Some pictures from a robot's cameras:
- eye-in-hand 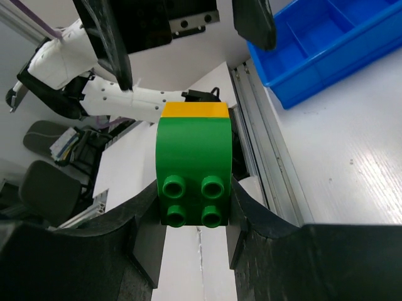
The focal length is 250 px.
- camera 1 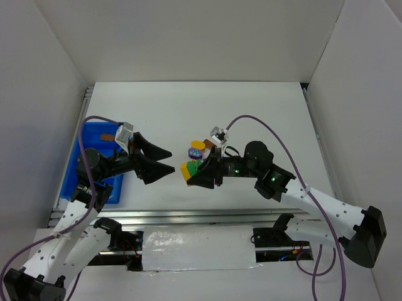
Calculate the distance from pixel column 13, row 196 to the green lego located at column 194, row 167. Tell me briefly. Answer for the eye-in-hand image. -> Best guess: 290.7 centimeters.
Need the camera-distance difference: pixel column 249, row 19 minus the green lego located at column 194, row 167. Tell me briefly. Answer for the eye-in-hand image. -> Looks like 5.3 centimeters.
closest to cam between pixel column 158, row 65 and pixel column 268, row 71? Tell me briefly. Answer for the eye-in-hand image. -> Pixel column 268, row 71 is nearer the lens.
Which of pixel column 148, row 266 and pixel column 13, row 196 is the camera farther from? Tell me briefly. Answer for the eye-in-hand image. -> Pixel column 13, row 196 is further.
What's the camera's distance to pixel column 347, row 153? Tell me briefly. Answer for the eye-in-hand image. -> Its depth is about 38.0 centimeters.
